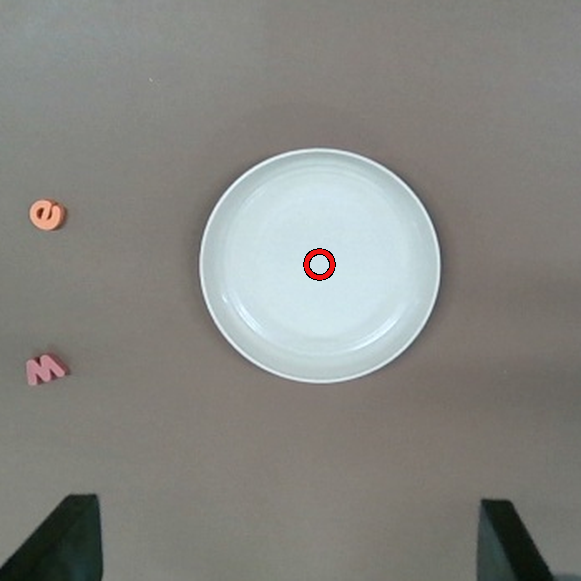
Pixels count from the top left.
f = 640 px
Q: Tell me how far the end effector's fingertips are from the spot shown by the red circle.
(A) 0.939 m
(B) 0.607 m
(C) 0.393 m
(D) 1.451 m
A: (C)
